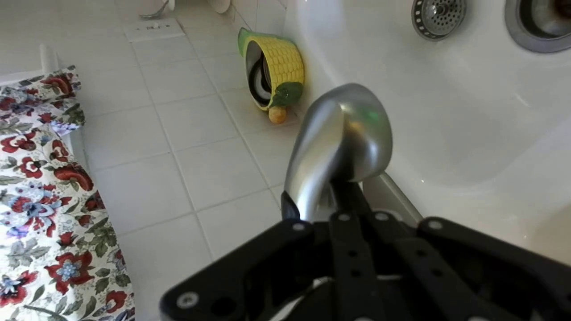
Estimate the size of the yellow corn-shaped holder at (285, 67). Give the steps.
Real size ≈ 13.3 cm
Opposite edges: (265, 34), (286, 115)
Apparent size = sqrt((286 - 265)^2 + (115 - 34)^2) = 84 px
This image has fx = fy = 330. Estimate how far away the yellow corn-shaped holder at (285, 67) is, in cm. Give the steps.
Depth = focal length * real size / apparent size = 330 * 13.3 / 84 = 52.2 cm
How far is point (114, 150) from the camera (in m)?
0.488
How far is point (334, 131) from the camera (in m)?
0.147
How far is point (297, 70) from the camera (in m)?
0.518
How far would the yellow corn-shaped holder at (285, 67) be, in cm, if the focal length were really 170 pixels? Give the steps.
Depth = focal length * real size / apparent size = 170 * 13.3 / 84 = 26.9 cm
